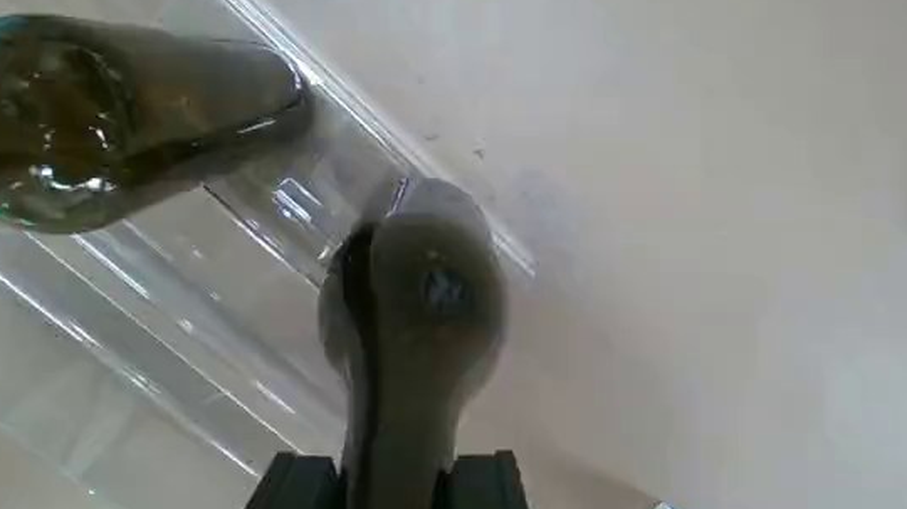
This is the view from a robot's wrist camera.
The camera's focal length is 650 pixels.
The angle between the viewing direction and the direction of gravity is 15°.
